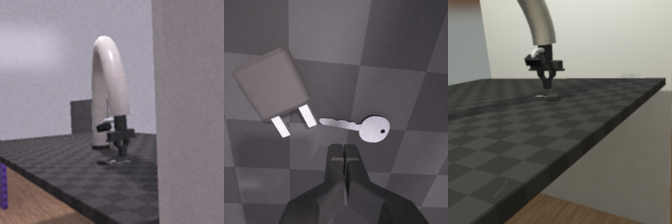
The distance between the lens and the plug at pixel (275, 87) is 9 cm.
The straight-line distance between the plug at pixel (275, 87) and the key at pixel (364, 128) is 7 cm.
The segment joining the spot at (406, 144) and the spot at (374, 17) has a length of 11 cm.
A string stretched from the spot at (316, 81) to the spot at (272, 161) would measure 8 cm.
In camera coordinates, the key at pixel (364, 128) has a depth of 13 cm.
